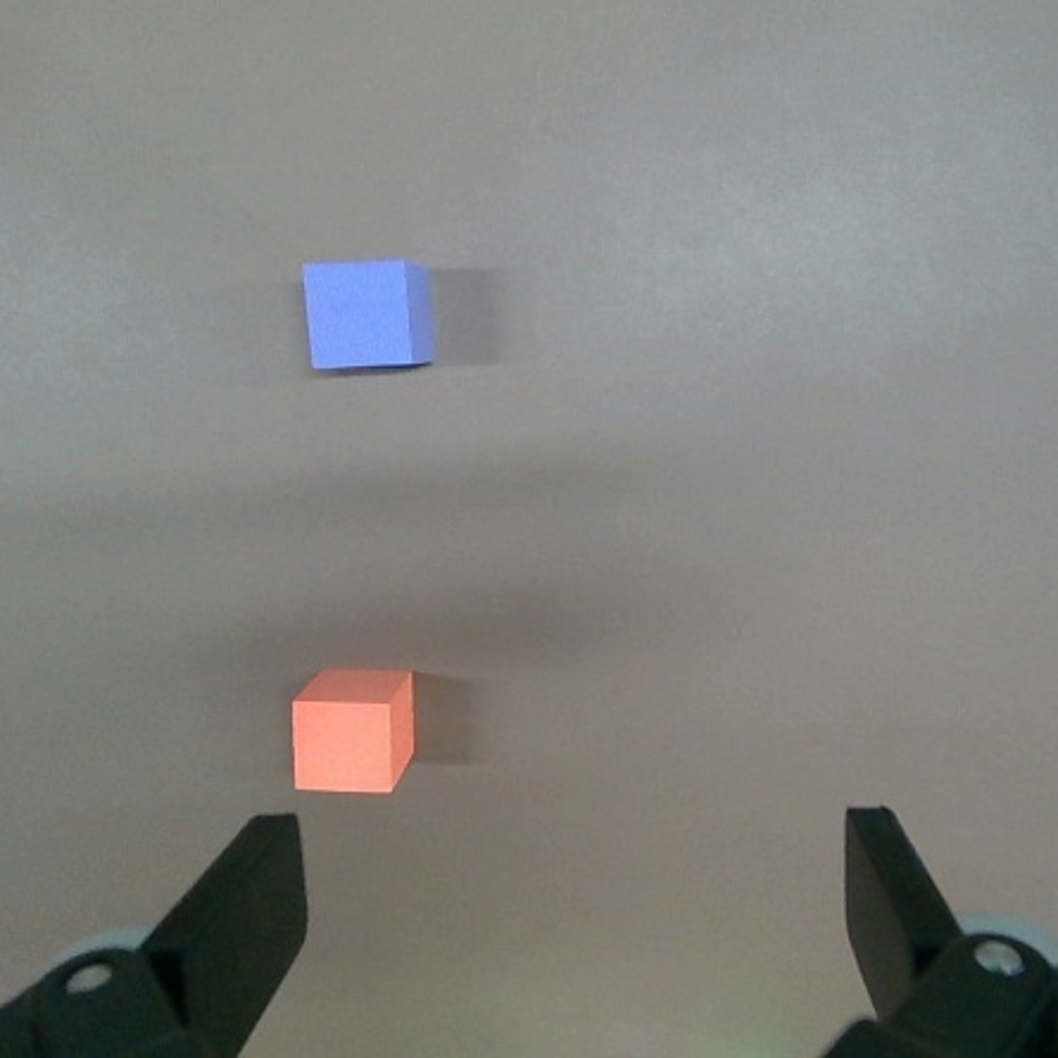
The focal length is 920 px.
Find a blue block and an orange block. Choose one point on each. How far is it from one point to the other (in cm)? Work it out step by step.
Blue block: pixel (369, 307), depth ≈ 52.9 cm
Orange block: pixel (353, 714), depth ≈ 57.1 cm
Gap in the image plane ≈ 24.6 cm
Depth gap = 57.1 − 52.9 = 4.2 cm
Total distance = √(gap in the image plane² + depth gap²) = √(24.6² + 4.2²) = 25.0 cm
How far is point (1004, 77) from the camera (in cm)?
55.5
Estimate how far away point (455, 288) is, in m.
0.582
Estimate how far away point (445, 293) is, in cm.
58.3
